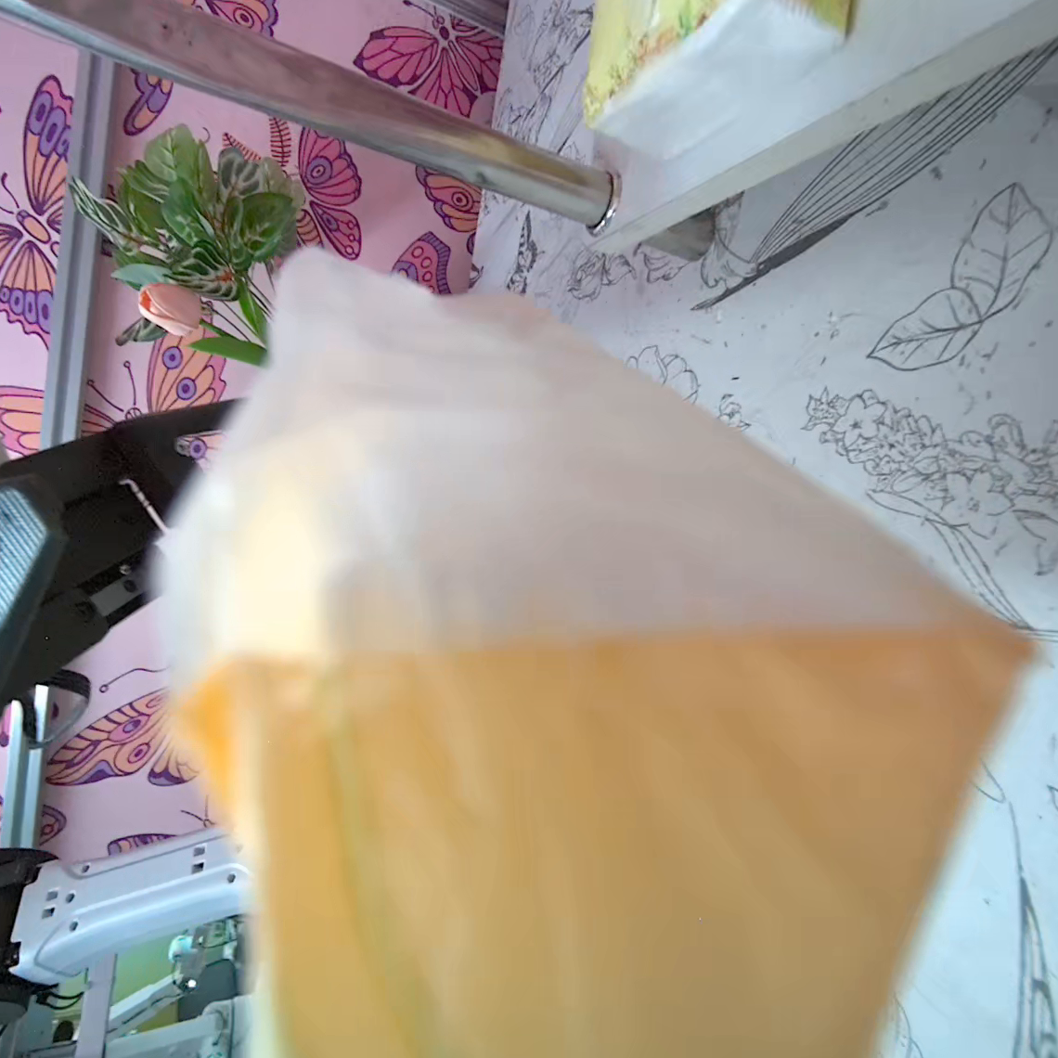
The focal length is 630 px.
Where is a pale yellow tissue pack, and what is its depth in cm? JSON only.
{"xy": [704, 38], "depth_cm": 21.0}
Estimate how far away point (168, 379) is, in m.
0.680
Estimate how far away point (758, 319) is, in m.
0.313
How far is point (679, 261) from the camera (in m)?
0.377
